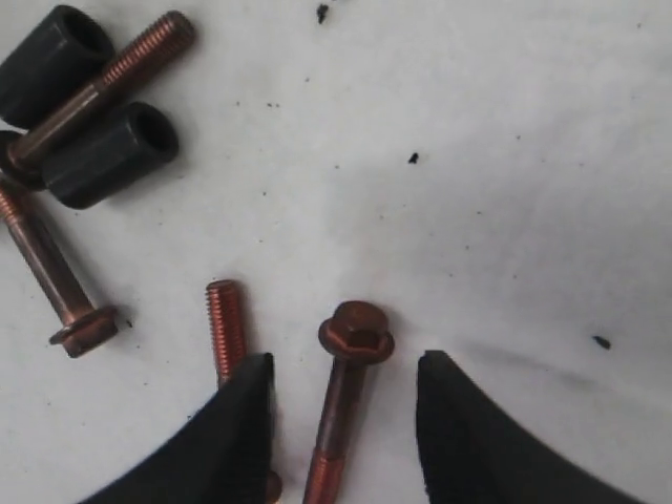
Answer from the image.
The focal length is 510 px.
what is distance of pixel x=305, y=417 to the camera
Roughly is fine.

Relative to the camera, pixel x=305, y=417 sits at a depth of 16 cm.

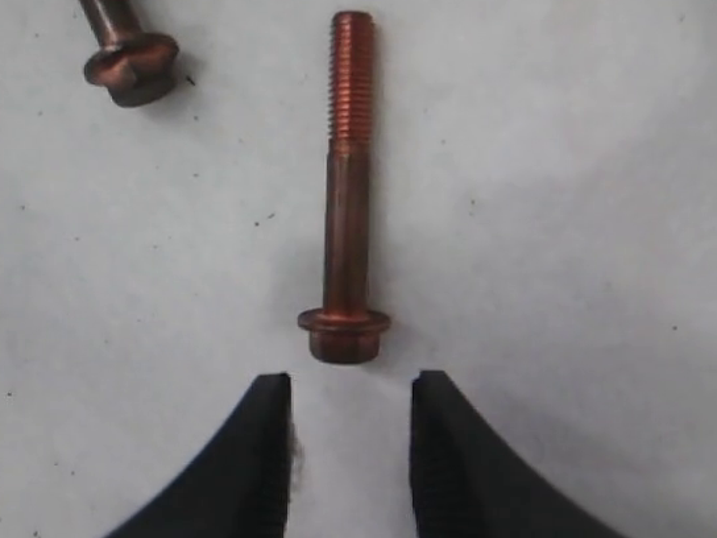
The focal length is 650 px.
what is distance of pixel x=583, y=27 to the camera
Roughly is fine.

Relative to the camera, pixel x=583, y=27 sits at a depth of 13 cm.

